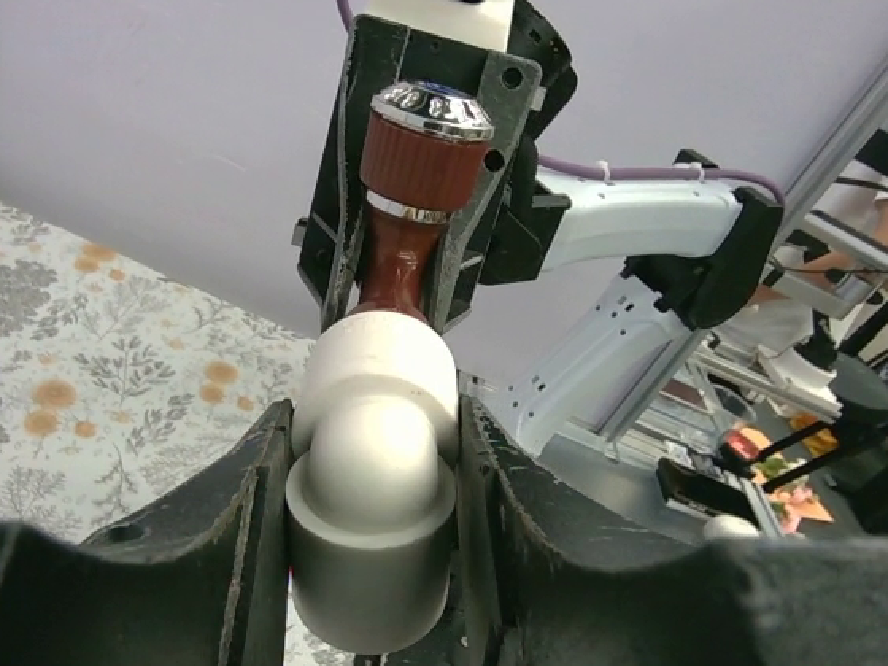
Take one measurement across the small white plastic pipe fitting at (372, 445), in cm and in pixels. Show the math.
Physical size ≈ 7.3 cm
Edges: (365, 654), (377, 312)
Size in pixels = √((377 - 365)² + (654 - 312)²) = 342 px
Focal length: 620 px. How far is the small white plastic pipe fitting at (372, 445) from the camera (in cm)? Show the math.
Depth = focal length × physical size / size in pixels = 620 × 7.3 / 342 = 13.2 cm
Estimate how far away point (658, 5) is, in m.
0.66
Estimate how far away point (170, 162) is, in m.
0.83
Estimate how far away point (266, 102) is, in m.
0.77
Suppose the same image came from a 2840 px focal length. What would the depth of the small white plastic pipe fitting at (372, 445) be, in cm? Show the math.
Depth = focal length × physical size / size in pixels = 2840 × 7.3 / 342 = 60.6 cm
